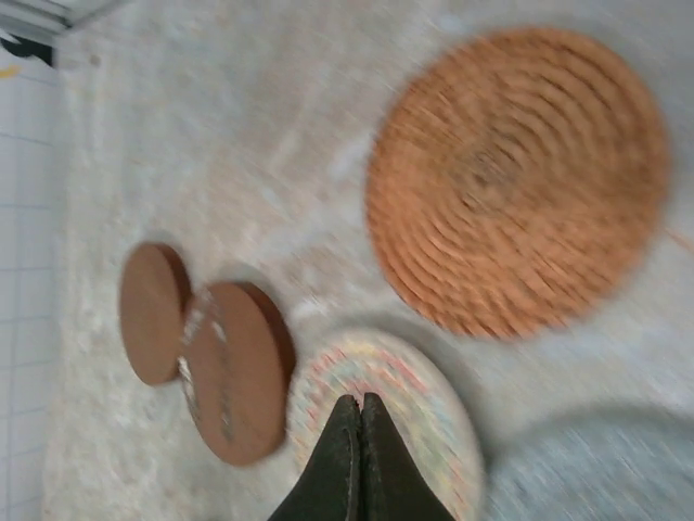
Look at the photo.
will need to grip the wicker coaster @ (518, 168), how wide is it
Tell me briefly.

10.4 centimetres or so.

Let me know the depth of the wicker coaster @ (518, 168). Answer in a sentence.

I'd say 14.3 centimetres.

